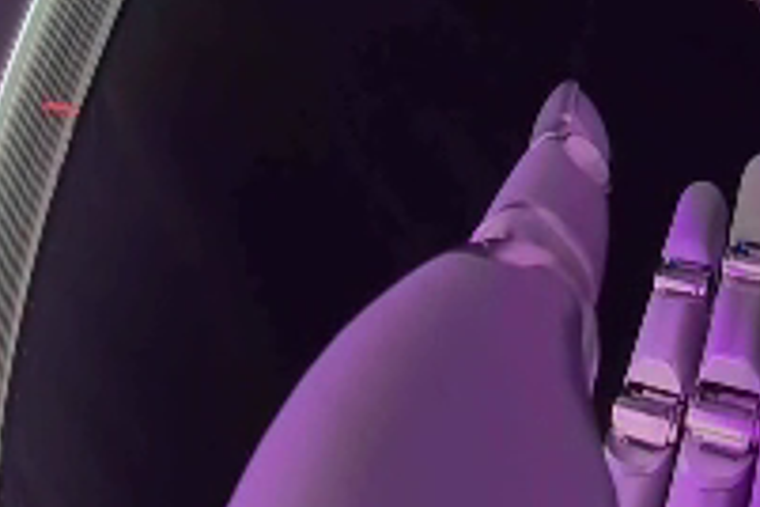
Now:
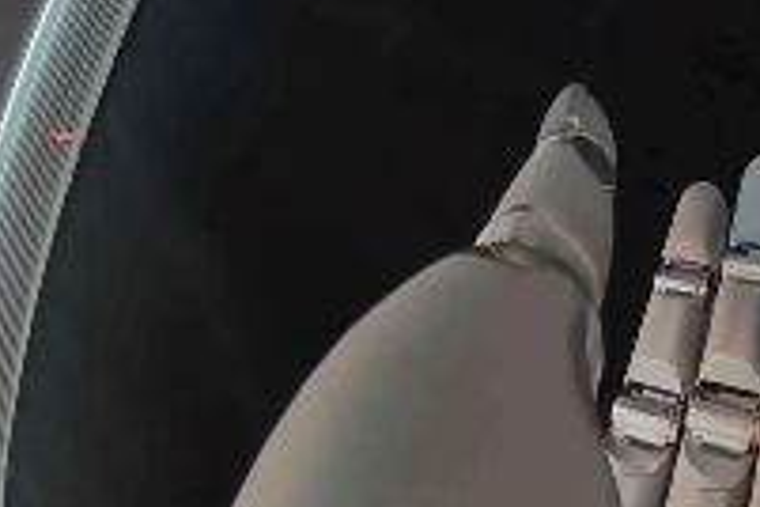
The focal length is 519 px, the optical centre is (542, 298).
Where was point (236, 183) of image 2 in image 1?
[232, 156]
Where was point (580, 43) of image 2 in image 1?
[571, 25]
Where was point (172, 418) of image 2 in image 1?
[167, 388]
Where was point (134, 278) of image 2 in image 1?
[130, 250]
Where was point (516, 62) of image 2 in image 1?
[511, 41]
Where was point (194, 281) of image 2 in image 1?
[190, 253]
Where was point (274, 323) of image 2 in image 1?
[269, 294]
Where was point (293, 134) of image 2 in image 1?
[289, 108]
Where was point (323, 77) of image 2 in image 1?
[320, 52]
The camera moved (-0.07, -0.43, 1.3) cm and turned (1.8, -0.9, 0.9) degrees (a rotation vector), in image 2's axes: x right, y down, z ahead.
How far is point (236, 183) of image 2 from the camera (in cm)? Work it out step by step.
Same point in image 1: (232, 156)
Lens distortion: too large to triangulate
Depth by eye ≈ 67.4 cm
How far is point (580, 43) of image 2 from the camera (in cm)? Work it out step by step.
Same point in image 1: (571, 25)
Lens distortion: too large to triangulate
Depth by eye ≈ 56.2 cm
